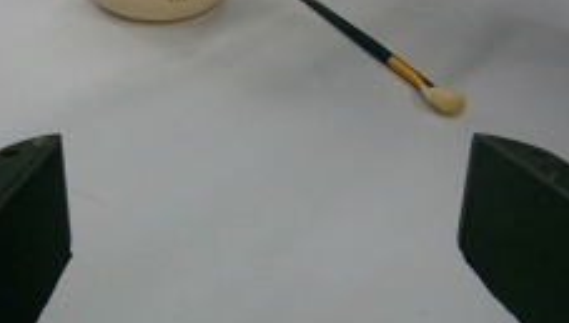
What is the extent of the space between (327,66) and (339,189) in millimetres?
108

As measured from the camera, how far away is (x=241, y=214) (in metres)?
0.24

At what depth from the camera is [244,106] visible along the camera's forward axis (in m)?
0.30

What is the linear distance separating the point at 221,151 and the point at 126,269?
0.08 metres

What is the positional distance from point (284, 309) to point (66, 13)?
0.844ft

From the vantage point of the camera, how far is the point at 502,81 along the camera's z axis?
0.36 meters

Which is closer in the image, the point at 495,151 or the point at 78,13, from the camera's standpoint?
the point at 495,151

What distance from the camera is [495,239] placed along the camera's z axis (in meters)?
0.10

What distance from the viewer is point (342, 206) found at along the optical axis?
258 millimetres

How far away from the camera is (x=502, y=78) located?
365mm

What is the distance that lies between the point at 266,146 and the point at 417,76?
0.11 metres

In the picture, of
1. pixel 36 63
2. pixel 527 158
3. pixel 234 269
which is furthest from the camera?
pixel 36 63

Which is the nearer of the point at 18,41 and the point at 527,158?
the point at 527,158

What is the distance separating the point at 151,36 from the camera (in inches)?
13.59

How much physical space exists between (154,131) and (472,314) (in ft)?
0.55

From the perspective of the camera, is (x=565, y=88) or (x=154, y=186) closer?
(x=154, y=186)

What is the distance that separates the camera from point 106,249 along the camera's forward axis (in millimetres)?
217

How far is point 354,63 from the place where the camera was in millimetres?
353

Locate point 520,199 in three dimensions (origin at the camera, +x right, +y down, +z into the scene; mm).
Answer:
(37, 6, 91)

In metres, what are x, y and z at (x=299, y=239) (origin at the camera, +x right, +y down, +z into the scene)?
(0.006, 0.033, 0.239)

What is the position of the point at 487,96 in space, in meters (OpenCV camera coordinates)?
(0.123, -0.040, 0.346)

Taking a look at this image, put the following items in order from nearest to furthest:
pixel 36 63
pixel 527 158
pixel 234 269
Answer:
pixel 527 158
pixel 234 269
pixel 36 63

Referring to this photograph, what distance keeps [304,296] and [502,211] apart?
5.27 inches
